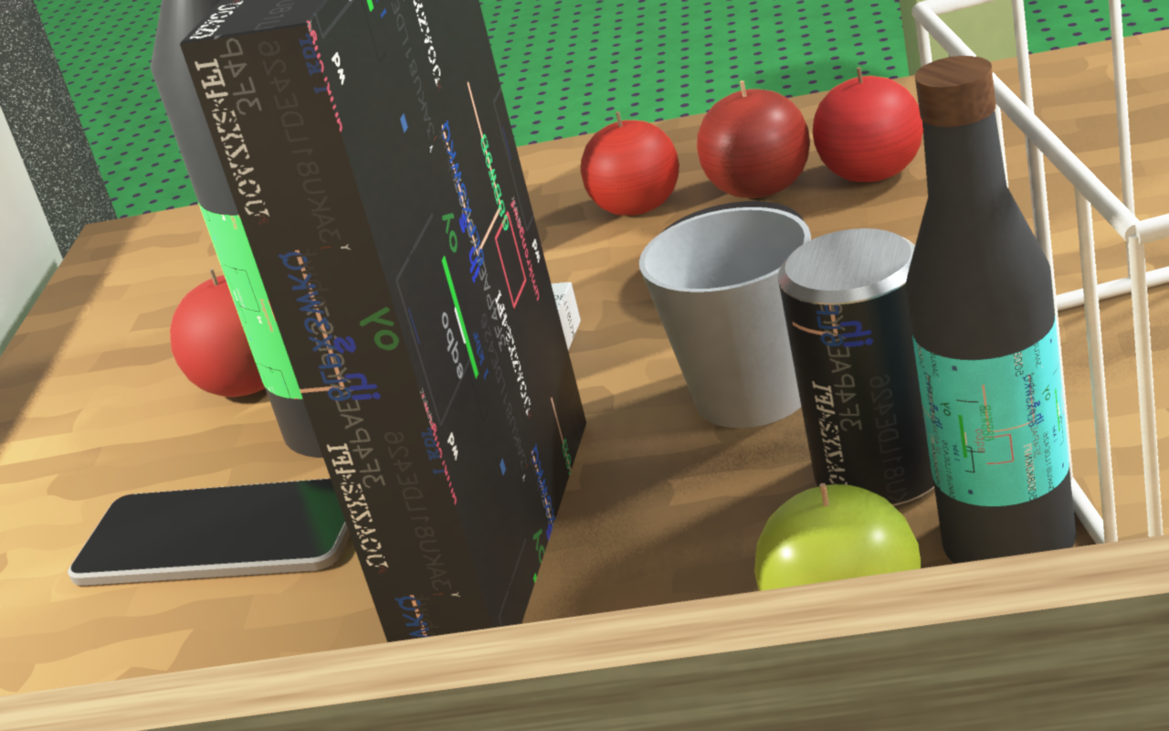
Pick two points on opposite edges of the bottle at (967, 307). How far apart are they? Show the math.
Physical size ≈ 5.9 cm
Edges: (909, 316), (1053, 296)
Apparent size = √((1053 − 909)² + (316 − 296)²) = 145 px
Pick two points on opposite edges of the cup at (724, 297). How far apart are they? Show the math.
Physical size ≈ 11.7 cm
Edges: (724, 209), (724, 426)
Apparent size = 426 − 209 = 217 px
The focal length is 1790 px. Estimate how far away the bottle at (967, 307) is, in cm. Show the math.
Distance = focal length × physical size ÷ apparent size = 1790 × 5.9 ÷ 145 = 72.8 cm
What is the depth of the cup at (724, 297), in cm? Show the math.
Distance = focal length × physical size ÷ apparent size = 1790 × 11.7 ÷ 217 = 96.5 cm
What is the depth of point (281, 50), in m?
0.67
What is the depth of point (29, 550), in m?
0.99
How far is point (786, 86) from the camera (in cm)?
296.2
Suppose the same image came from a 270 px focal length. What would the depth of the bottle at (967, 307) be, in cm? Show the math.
Distance = focal length × physical size ÷ apparent size = 270 × 5.9 ÷ 145 = 11.0 cm
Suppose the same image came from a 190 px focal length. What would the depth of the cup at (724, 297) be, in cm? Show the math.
Distance = focal length × physical size ÷ apparent size = 190 × 11.7 ÷ 217 = 10.2 cm
